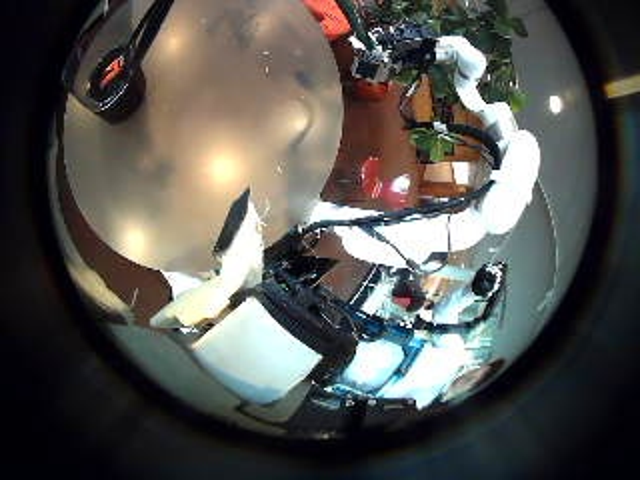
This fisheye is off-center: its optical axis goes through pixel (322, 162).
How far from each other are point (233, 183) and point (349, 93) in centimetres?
196.2

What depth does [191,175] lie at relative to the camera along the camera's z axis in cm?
23.2

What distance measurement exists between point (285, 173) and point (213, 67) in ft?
1.019

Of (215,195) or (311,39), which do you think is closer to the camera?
(215,195)

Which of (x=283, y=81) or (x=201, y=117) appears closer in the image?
(x=201, y=117)

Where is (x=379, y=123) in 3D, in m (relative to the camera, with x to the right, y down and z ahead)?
(1.035, -0.726, 2.633)

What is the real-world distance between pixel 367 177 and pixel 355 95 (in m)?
1.214

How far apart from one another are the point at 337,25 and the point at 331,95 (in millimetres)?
1221

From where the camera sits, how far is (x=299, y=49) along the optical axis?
0.408 metres

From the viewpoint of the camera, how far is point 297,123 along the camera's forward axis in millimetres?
422

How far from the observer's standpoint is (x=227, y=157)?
0.286 metres

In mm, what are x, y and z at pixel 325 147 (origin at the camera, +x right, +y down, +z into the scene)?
(8, -53, 511)

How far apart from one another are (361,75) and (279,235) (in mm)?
458

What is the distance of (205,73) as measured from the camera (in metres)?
0.232

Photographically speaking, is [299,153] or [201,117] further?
[299,153]

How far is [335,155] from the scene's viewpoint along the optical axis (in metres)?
0.553

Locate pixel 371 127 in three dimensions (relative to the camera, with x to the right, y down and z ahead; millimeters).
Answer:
(797, -585, 2393)

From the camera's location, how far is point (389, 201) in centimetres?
147.6

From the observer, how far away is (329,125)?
525 mm

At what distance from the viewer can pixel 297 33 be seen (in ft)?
1.298

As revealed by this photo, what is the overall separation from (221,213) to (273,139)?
212mm
